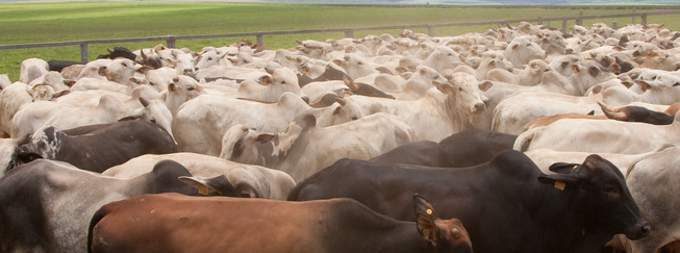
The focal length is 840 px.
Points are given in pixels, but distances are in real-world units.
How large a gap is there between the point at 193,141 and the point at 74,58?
2689cm

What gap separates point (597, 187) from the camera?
5.53m

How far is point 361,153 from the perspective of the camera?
8137 millimetres

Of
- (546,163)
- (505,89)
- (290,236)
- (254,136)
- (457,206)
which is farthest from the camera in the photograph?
(505,89)

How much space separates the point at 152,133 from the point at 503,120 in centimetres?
392

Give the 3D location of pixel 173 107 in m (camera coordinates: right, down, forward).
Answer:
(-2.14, -0.24, 10.91)

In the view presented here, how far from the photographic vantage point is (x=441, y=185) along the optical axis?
5602 mm

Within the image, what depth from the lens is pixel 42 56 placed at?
36403 millimetres

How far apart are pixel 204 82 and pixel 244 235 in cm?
931

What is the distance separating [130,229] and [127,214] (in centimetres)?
13

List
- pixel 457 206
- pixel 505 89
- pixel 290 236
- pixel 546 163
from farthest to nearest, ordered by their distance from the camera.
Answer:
pixel 505 89, pixel 546 163, pixel 457 206, pixel 290 236

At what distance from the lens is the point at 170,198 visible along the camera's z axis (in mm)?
4841

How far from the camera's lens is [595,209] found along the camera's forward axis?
18.3 feet

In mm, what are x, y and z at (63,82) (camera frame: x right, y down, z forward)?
(-4616, -731, 14224)

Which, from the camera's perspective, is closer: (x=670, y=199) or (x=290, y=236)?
(x=290, y=236)

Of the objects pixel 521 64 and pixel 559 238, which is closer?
pixel 559 238

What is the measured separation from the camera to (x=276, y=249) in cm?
445

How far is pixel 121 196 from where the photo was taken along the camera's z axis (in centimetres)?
573

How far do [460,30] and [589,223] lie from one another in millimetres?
31735

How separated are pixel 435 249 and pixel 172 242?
1407 mm

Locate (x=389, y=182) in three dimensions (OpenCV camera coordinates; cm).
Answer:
(34, 38, 566)

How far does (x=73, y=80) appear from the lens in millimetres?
14597
